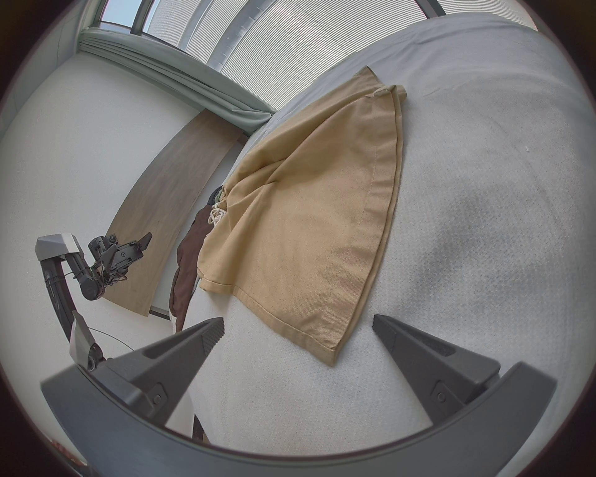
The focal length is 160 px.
Next: the spot at pixel [439, 216] or the spot at pixel [351, 175], which is closer to the camera?
Should be the spot at pixel [439, 216].

how far away is the spot at pixel [249, 111] from the camera in this shot
Around 97.2 cm.

How far away from the viewer does the spot at pixel [315, 105] sit?
The camera is 24.0 cm from the spot at pixel [315, 105].

